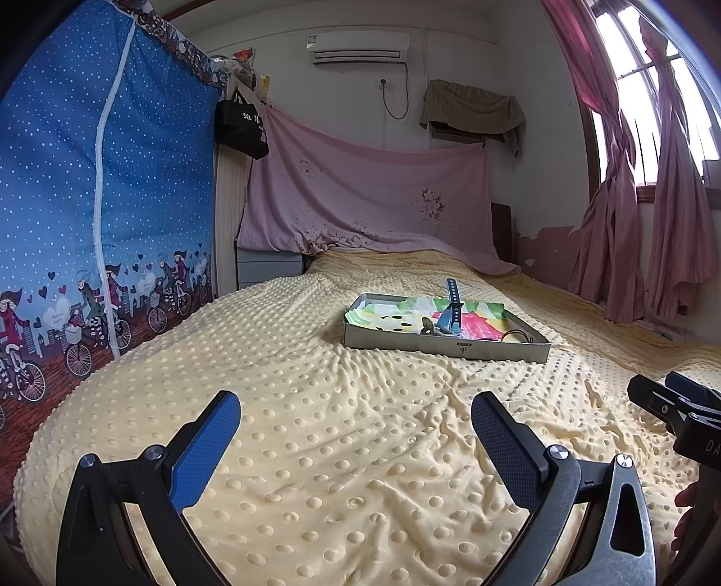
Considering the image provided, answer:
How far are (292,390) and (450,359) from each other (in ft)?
0.759

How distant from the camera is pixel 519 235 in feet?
5.716

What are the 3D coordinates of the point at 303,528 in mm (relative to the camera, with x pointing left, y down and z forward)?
(36, 144, 144)

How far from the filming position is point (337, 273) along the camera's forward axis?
111.8 cm

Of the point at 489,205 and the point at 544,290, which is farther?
the point at 489,205

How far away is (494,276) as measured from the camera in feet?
4.978

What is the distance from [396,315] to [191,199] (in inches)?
38.29

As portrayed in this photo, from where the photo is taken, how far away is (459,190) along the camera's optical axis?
1744mm

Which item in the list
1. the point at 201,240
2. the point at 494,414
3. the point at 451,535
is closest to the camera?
the point at 494,414

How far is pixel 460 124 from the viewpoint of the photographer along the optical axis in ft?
5.042

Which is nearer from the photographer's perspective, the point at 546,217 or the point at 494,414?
the point at 494,414

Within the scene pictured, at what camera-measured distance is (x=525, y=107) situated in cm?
131.8

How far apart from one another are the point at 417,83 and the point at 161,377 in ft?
7.782

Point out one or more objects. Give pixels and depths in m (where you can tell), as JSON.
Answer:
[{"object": "shallow grey box", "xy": [444, 350], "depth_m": 0.390}, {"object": "blue watch", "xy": [452, 309], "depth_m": 0.431}, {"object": "yellow dotted blanket", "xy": [338, 406], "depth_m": 0.274}, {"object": "blue fabric wardrobe", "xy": [90, 203]}, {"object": "pink sheet", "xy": [370, 199], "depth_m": 1.755}]

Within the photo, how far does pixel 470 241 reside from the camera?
1.775 m

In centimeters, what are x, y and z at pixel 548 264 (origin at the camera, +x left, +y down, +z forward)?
(-117.8, -30.6, 138.8)

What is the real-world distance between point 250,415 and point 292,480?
7.8 centimetres

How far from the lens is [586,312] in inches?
33.47
